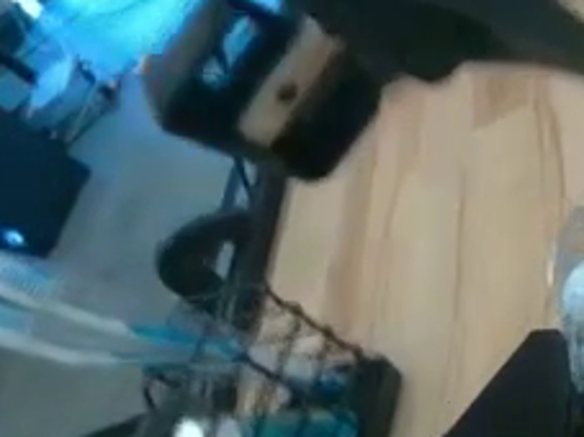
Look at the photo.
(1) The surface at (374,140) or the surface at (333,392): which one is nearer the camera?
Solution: The surface at (333,392)
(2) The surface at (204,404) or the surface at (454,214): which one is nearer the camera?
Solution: The surface at (204,404)
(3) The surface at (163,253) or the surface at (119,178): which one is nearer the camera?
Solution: The surface at (163,253)
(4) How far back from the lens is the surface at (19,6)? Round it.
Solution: 506 centimetres
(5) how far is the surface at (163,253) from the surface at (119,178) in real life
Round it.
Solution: 302 centimetres
